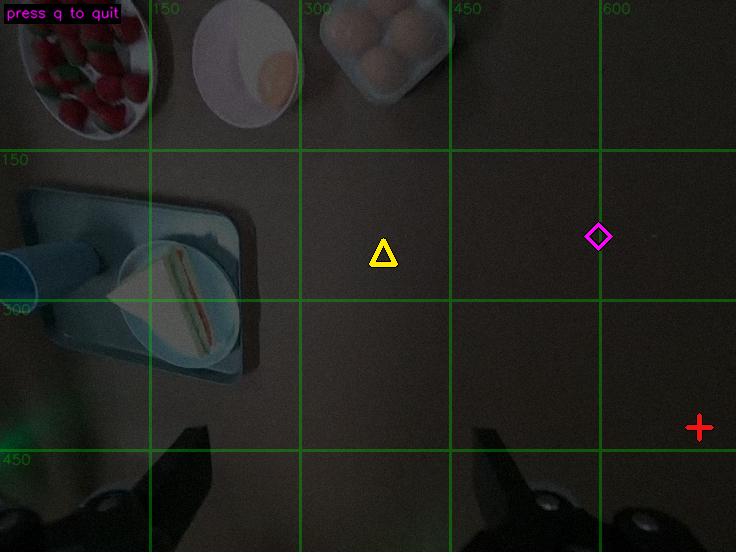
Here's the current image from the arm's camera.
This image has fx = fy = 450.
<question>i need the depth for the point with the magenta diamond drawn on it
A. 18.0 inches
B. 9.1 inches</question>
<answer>A</answer>
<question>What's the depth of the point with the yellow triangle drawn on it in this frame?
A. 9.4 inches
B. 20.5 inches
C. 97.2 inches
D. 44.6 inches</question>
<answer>B</answer>
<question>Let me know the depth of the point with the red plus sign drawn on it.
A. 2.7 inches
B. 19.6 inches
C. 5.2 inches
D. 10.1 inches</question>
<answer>B</answer>
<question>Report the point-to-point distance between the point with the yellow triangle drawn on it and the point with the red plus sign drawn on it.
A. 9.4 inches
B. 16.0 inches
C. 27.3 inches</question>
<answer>B</answer>
